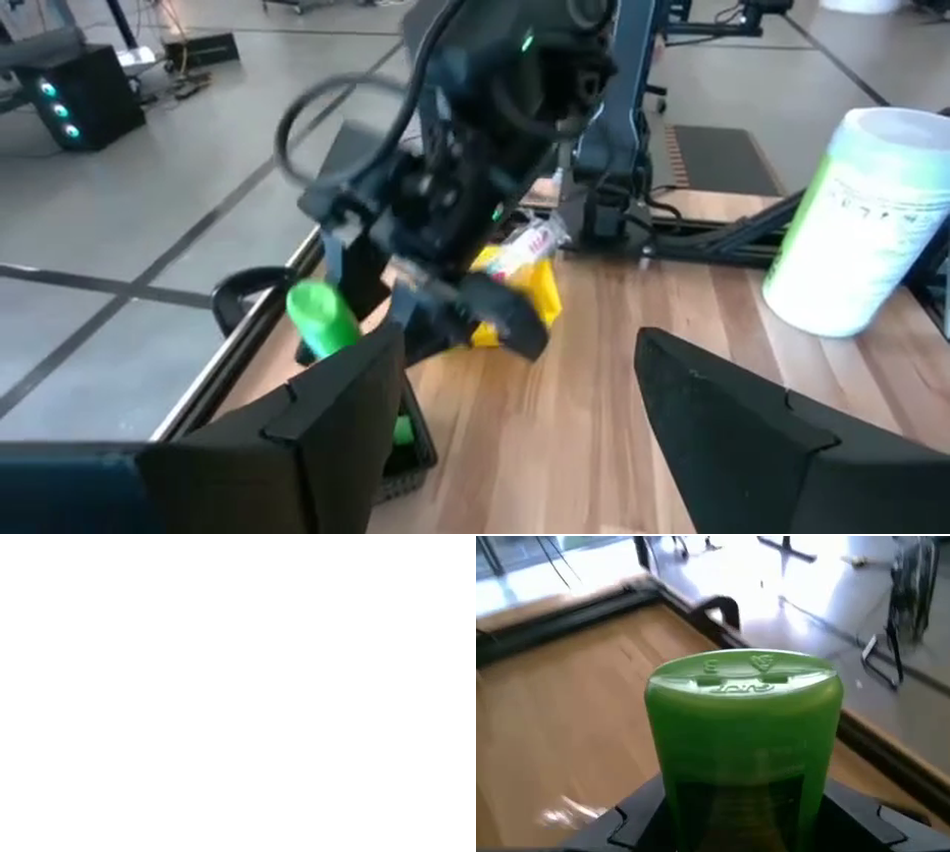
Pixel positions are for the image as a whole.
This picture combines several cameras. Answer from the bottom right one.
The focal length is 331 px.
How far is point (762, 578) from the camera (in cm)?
262.9
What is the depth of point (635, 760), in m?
0.34
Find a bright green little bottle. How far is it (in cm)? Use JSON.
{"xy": [743, 771], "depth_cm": 6.6}
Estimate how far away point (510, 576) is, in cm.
289.8
